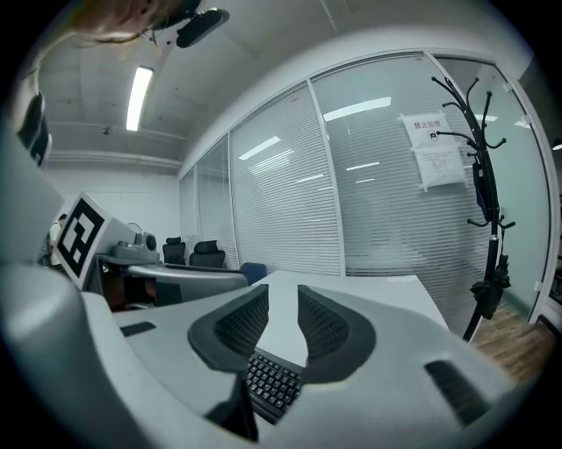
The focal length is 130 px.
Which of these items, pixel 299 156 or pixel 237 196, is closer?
pixel 299 156

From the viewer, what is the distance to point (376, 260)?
0.687 meters

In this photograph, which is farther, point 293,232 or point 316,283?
point 293,232

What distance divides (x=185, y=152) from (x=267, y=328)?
11.913 feet

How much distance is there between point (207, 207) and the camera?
182.9 centimetres

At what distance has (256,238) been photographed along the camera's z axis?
1.231 m

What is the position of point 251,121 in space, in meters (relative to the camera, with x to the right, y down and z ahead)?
(-0.330, -1.080, 1.232)

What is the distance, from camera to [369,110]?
62.6cm

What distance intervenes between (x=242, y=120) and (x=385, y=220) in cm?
170.7

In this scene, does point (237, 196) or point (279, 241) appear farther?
point (237, 196)

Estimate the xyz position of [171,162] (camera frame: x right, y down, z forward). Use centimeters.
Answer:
(-256.1, -133.3, 240.4)

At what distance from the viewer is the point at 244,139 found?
1.297m

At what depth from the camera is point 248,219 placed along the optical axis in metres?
1.290

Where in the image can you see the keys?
[270, 383]

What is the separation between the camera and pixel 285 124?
3.268ft

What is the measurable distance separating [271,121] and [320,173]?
74.2cm

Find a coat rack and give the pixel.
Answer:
[484,174]

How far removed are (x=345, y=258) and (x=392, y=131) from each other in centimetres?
85.8

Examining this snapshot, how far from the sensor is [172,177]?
2.721 m
